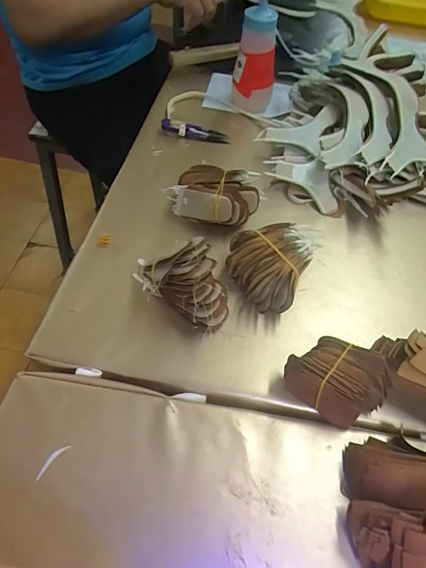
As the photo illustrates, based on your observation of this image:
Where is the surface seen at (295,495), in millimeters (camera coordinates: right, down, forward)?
(66, 171, 288)

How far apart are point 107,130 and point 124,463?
0.673m

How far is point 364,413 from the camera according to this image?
1.104 feet

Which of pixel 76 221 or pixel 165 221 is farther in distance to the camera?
pixel 76 221

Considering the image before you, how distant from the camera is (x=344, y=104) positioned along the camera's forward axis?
1.631 ft

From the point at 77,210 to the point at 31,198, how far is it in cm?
15.2

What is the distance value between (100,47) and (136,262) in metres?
0.407

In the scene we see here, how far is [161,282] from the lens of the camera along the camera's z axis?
348 mm

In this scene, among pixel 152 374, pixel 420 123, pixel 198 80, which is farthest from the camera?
pixel 198 80

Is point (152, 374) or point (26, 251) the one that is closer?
point (152, 374)

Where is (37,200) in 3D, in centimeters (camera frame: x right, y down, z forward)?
(-58.3, -27.6, 127.5)

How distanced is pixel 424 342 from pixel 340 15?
0.674 meters

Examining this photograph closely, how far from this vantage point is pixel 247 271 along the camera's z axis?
1.256ft

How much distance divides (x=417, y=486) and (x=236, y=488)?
136 mm

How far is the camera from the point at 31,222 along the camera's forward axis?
1308 mm

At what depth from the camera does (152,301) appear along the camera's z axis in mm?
389

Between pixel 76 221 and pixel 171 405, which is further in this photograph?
pixel 76 221

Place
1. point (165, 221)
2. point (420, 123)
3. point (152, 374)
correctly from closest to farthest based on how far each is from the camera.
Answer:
point (152, 374), point (165, 221), point (420, 123)

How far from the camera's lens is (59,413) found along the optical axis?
322mm

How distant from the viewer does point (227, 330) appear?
376mm

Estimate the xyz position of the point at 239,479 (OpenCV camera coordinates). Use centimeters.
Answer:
(2.2, 16.1, 29.6)

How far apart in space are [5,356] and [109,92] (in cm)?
75.0

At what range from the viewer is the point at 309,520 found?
0.279 m
